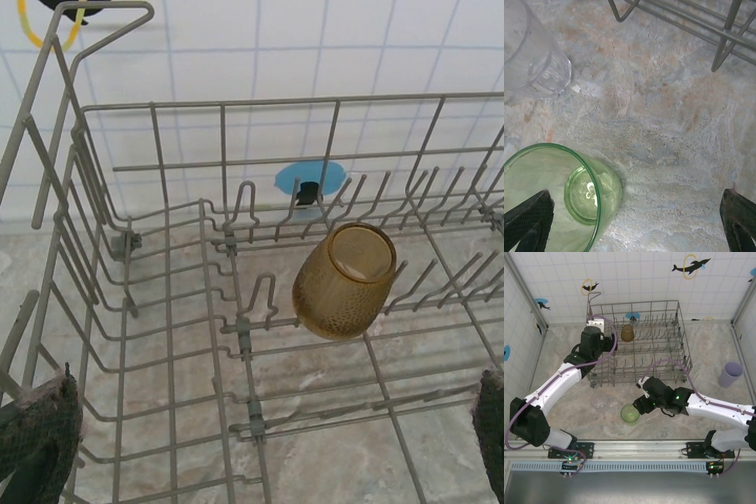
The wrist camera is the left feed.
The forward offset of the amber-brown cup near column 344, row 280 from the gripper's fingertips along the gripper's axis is 168 millimetres.
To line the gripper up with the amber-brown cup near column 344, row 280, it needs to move 46 millimetres right.
